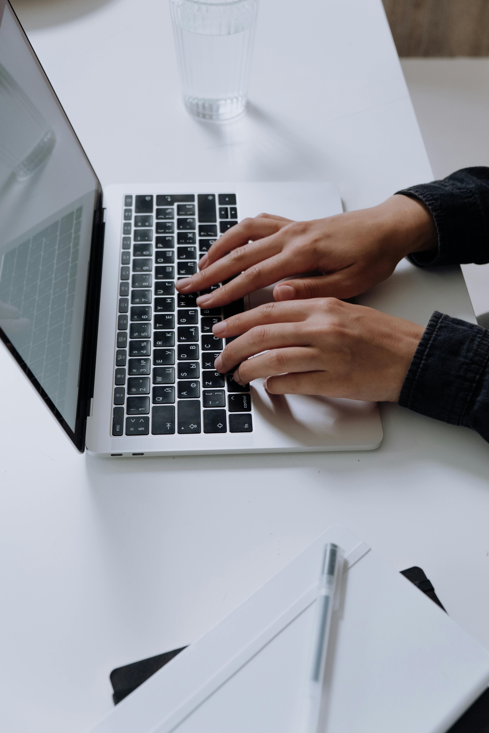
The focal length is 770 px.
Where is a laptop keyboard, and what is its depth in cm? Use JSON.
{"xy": [171, 321], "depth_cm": 58.4}
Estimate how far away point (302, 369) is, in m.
0.54
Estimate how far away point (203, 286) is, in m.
0.60
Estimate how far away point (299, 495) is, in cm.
51.5
